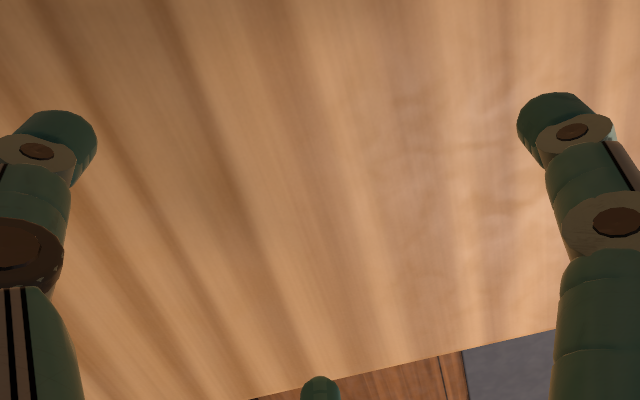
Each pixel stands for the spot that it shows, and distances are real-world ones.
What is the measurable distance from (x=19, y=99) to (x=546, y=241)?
1.033ft

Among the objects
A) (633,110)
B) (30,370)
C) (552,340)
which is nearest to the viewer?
(30,370)

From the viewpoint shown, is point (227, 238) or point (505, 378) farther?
point (505, 378)

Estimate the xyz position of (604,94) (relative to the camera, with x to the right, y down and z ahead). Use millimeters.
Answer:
(152, -56, 204)

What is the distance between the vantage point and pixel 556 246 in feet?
0.825

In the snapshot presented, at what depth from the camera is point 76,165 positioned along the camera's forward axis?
0.328ft

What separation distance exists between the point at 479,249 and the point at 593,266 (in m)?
0.198

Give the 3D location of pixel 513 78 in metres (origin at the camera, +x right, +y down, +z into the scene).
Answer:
(0.100, -0.063, 0.198)

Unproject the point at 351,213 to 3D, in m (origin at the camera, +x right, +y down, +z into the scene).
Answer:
(0.019, 0.008, 0.233)

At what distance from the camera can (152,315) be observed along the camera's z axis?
26.6 centimetres

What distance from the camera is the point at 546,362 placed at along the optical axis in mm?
1381

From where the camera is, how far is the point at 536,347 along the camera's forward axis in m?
1.340

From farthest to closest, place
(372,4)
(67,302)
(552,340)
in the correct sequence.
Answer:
(552,340) > (67,302) > (372,4)

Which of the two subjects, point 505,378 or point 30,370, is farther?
point 505,378

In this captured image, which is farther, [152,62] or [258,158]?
[258,158]

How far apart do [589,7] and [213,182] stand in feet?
0.691

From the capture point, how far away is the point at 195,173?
216mm

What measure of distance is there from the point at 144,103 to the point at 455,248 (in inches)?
8.00

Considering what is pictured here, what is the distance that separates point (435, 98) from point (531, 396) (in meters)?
1.688

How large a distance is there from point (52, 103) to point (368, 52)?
16.2cm

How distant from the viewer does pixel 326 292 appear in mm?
262

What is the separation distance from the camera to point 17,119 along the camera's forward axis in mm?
197

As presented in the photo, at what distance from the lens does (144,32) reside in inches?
7.11
